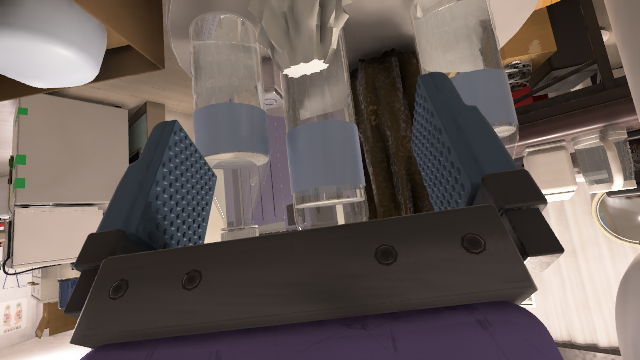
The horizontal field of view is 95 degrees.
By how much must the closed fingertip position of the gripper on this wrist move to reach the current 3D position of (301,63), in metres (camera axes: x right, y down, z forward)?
(-0.005, -0.057, 0.069)

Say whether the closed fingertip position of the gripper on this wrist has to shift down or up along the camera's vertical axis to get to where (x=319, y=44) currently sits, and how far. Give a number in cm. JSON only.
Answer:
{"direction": "up", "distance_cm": 6.9}

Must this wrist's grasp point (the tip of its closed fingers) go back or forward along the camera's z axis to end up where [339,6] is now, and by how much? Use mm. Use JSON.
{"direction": "forward", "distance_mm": 71}

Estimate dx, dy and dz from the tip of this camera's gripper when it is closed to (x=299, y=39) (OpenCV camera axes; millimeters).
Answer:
(-6, -72, 67)

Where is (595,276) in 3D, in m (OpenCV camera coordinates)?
(1.781, 0.624, 1.922)

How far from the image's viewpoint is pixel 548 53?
1.054 meters

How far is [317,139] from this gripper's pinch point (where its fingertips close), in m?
0.113

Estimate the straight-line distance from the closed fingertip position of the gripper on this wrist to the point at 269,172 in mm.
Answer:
638

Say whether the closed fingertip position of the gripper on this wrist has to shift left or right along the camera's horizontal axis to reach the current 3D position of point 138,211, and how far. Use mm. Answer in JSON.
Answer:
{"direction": "left", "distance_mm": 49}

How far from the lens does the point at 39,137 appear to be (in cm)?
136.6

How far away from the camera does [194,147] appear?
5.06 inches

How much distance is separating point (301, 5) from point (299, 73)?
4.2 cm

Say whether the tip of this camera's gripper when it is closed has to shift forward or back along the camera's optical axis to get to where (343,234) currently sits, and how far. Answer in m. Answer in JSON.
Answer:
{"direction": "back", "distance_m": 0.062}

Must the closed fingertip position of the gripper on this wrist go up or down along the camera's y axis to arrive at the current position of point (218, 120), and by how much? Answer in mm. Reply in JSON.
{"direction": "up", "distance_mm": 28}

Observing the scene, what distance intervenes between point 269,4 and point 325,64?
0.174 ft

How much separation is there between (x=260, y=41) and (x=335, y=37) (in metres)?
0.056

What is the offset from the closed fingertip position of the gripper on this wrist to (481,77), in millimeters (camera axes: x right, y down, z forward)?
(133, -59, 101)

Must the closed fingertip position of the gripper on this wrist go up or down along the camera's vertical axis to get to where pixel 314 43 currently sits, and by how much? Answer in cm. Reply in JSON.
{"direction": "up", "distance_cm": 6.9}

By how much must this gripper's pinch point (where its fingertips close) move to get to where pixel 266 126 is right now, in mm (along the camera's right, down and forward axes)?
(-42, -28, 143)

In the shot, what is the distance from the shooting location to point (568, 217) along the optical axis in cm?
200.4
